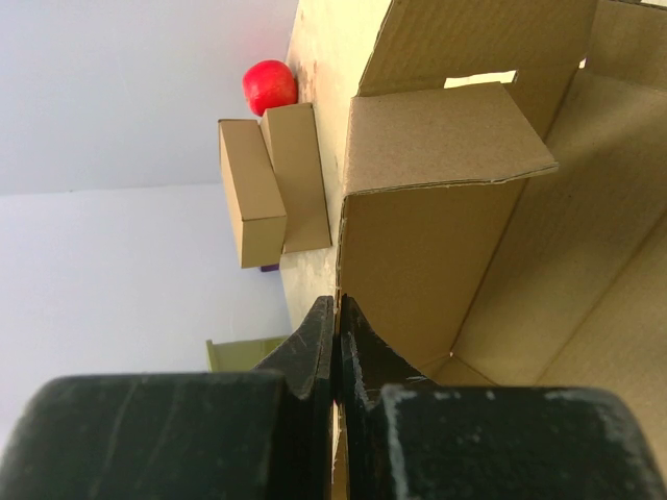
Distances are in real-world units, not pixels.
I'd like to know the distance between the spot at pixel 168,148 and the spot at pixel 53,199.

270 mm.

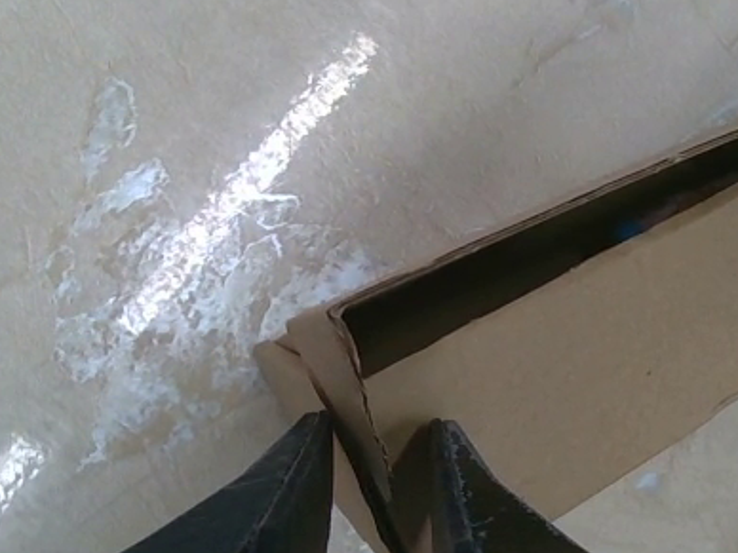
I'd like to know the distance between the spot at pixel 194,428 and the spot at pixel 653,107.

202 mm.

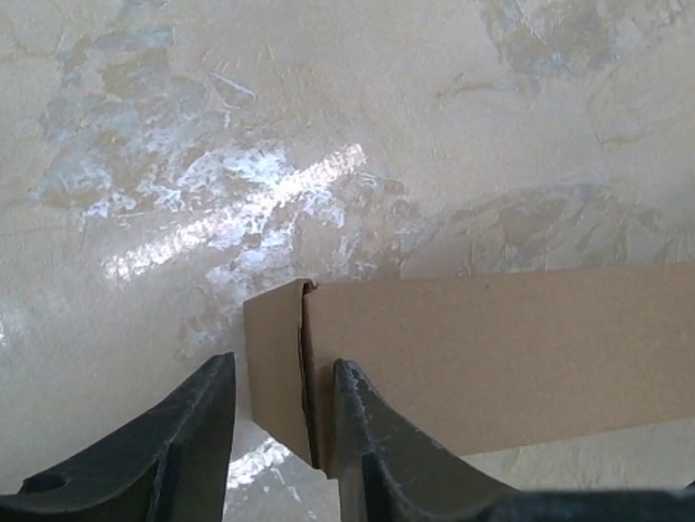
I'd like to know the distance between the spot at pixel 640,18 and the spot at pixel 513,424.

270 mm.

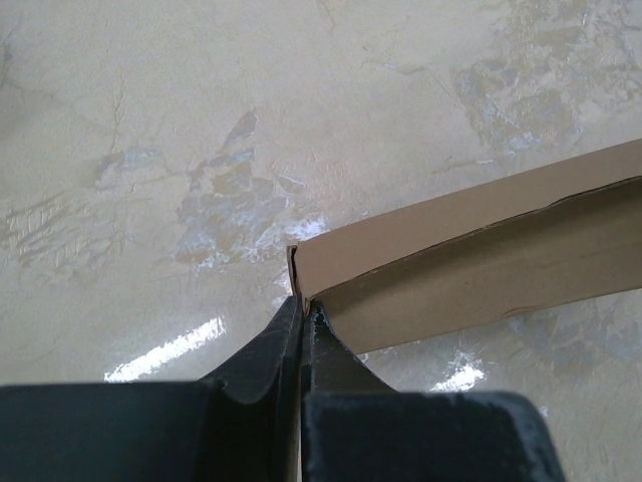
I'd like to know the distance between the spot at pixel 223,145 and the spot at pixel 106,253.

106 mm.

